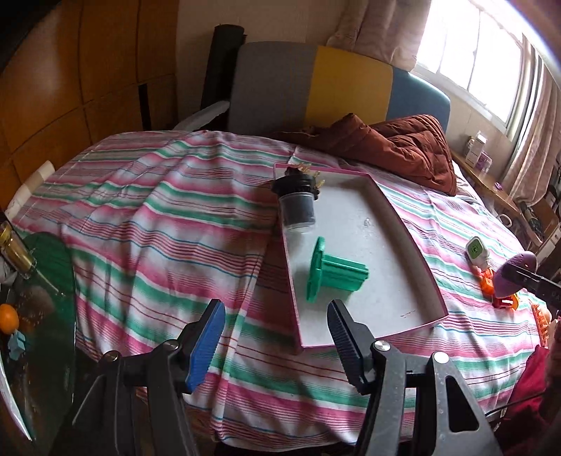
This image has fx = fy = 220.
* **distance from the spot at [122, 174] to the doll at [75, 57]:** Not in frame
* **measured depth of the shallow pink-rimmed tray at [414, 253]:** 0.259 m
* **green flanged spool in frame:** Yes
